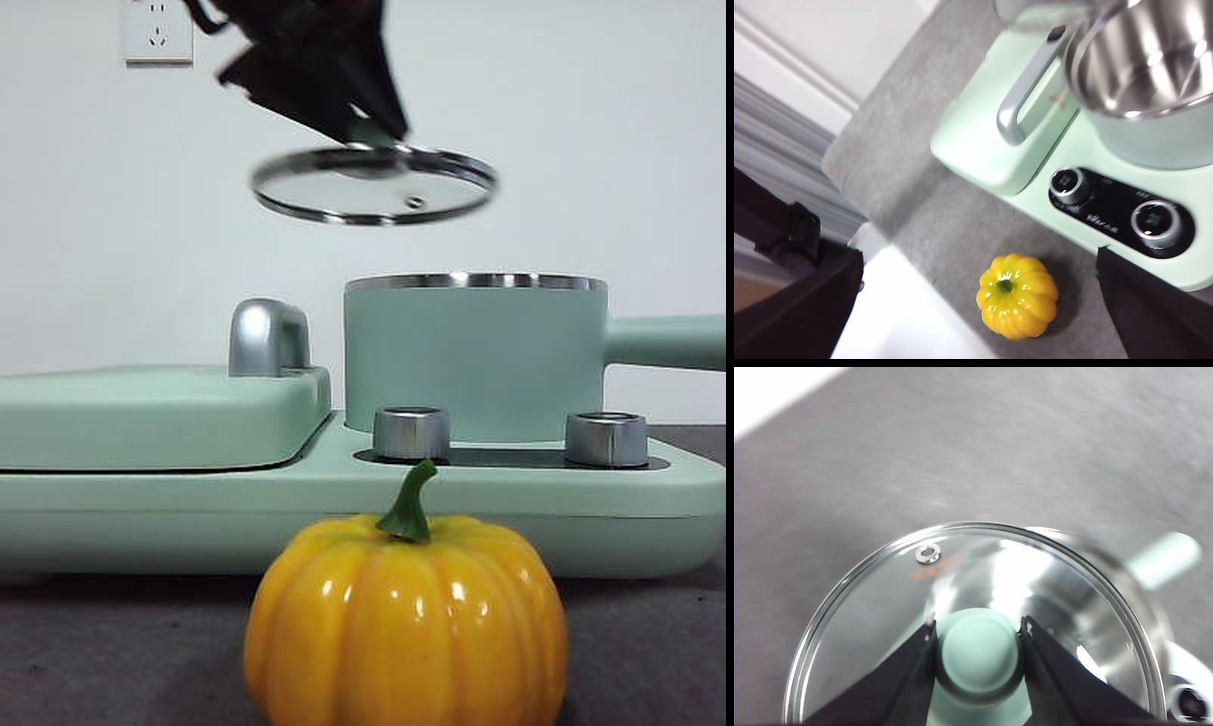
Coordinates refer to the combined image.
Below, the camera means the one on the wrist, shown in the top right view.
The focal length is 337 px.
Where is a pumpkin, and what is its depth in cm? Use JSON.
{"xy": [1018, 296], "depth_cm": 31.8}
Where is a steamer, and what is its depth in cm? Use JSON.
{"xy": [1161, 138], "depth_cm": 25.0}
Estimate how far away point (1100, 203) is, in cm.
30.8
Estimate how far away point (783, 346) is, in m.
0.08
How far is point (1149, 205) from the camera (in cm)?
26.7
